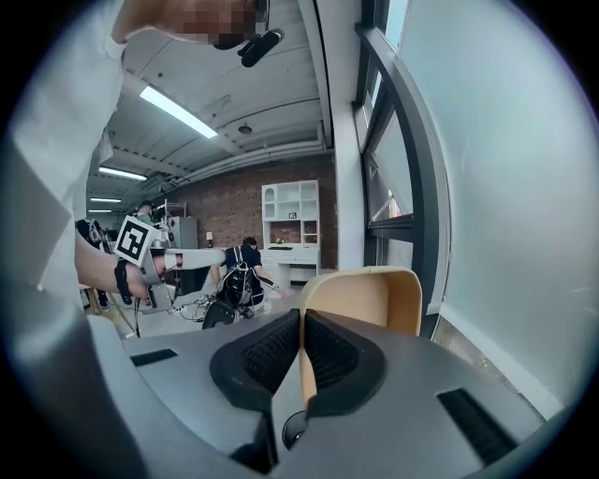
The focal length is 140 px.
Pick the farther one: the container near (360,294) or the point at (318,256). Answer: The point at (318,256)
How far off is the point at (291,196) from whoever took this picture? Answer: 2.34m
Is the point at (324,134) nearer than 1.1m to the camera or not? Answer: No
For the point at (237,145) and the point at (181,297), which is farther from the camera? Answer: The point at (237,145)
